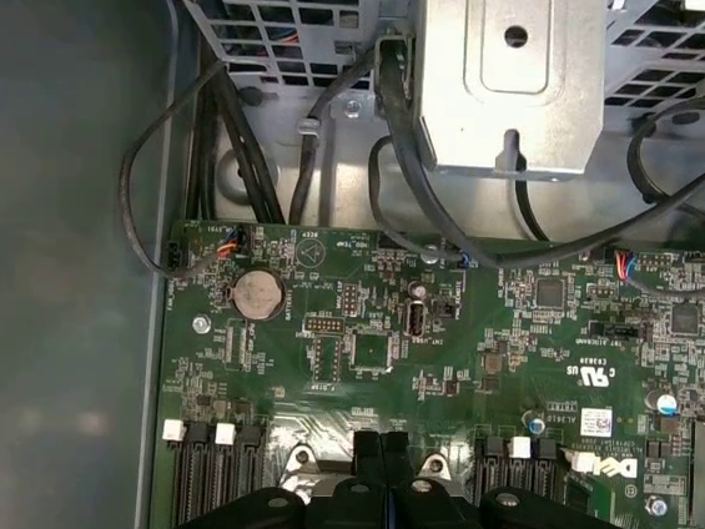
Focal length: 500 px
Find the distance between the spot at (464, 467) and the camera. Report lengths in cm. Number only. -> 20.6
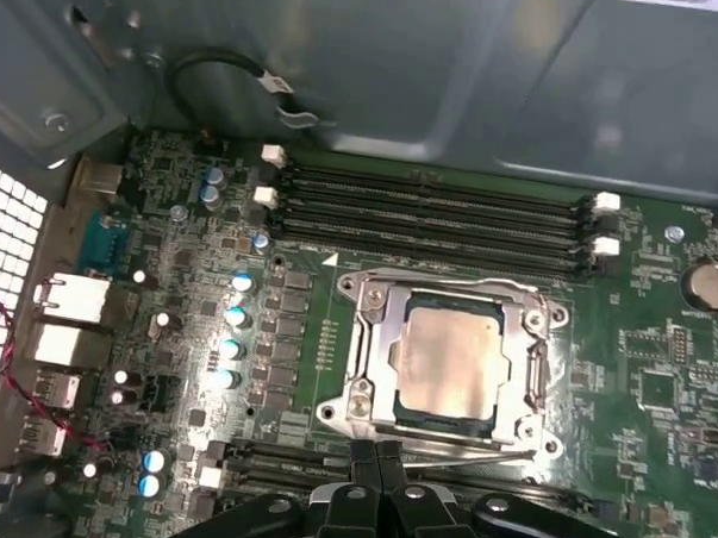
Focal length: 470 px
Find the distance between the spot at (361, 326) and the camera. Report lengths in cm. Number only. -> 20.2
